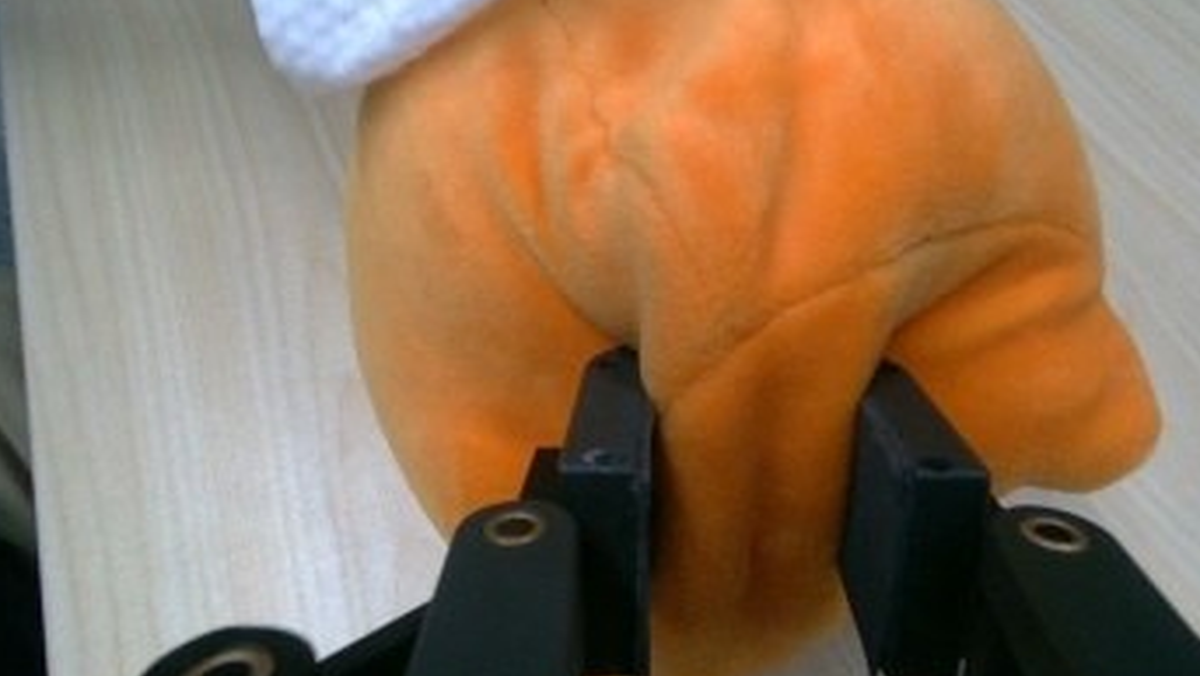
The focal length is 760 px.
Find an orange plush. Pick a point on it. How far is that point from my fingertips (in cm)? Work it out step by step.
Where the fingertips would meet: at (723, 408), depth ≈ 11.2 cm
Orange plush: at (722, 162), depth ≈ 8.5 cm
Forward = object depth − fingertip depth = 8.5 − 11.2 = -2.7 cm
Right of the fingertips ≈ -0.2 cm
Down from the fingertips ≈ -2.9 cm
Distance = √(forward² + right² + down²) = √((-2.7)² + (-0.2)² + (-2.9)²) = 4.0 cm
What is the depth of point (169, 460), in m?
0.167
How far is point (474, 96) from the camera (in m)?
0.090
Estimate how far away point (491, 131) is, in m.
0.099
